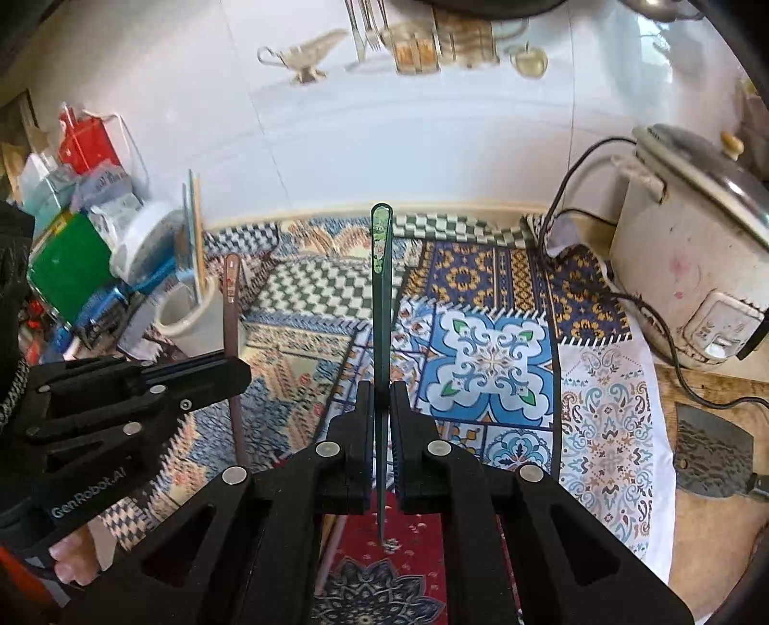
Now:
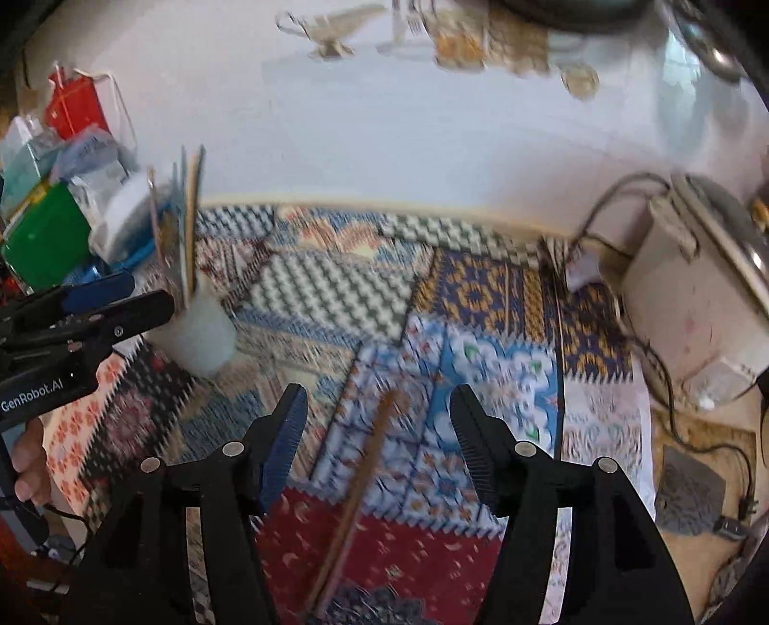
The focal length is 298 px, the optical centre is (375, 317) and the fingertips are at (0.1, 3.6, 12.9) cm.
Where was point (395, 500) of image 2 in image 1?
[390, 470]
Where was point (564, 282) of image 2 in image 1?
[545, 251]
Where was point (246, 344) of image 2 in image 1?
[254, 341]
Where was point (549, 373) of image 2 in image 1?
[541, 340]
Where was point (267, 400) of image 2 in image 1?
[273, 386]
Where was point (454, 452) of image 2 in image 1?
[448, 419]
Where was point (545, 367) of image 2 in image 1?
[537, 335]
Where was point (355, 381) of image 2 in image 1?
[352, 362]
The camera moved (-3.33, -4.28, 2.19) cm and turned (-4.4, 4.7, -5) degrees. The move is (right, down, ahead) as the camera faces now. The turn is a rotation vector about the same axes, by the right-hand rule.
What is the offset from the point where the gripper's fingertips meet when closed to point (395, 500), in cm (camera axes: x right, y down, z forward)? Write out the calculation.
Same point in image 1: (390, 470)
Lens distortion: too large to triangulate
Estimated depth ≈ 21.7 cm
Right of the camera ≈ 1.6 cm
Down from the camera ≈ 15.4 cm
From the fingertips = (right, down, depth) − fingertips = (1.6, 15.4, 21.7) − (0.1, 3.6, 12.9) = (1.5, 11.8, 8.8) cm
Would closing now pinch that exact spot? no
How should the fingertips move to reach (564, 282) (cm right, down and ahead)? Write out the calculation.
Same point in image 1: (545, 251)
Lens distortion: too large to triangulate
Estimated depth ≈ 27.5 cm
Right of the camera ≈ 20.6 cm
Down from the camera ≈ -3.8 cm
From the fingertips = (right, down, depth) − fingertips = (20.6, -3.8, 27.5) − (0.1, 3.6, 12.9) = (20.5, -7.4, 14.6) cm
Would closing now pinch that exact spot? no
